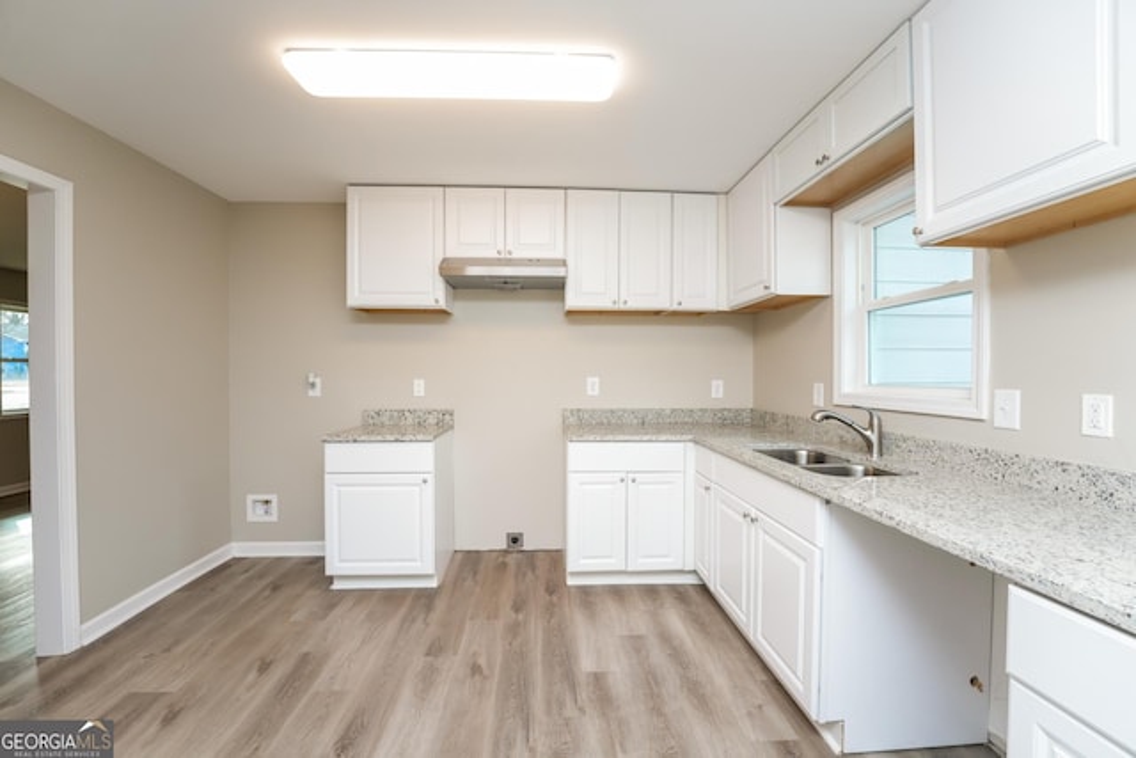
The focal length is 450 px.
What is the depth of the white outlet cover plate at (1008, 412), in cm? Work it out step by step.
Edges: (1007, 388), (1007, 429)
Actual span ≈ 12.7 cm
Span in the image = 429 - 388 = 41 px
Distance = focal length * actual span / span in the image = 450 * 12.7 / 41 = 139.4 cm
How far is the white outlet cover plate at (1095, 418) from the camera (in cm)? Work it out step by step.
Edges: (1097, 394), (1097, 437)
Actual span ≈ 11.4 cm
Span in the image = 437 - 394 = 43 px
Distance = focal length * actual span / span in the image = 450 * 11.4 / 43 = 119.3 cm
